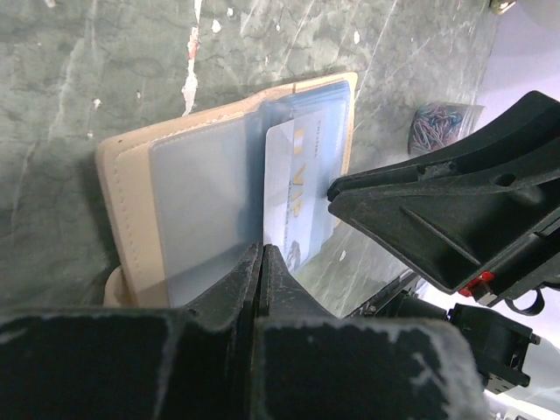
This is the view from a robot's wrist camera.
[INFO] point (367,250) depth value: 33 centimetres.
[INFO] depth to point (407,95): 30 centimetres.
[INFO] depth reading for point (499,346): 36 centimetres.
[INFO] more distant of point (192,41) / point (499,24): Point (499,24).
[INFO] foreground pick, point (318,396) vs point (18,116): Point (318,396).
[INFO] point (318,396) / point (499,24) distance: 70 centimetres.
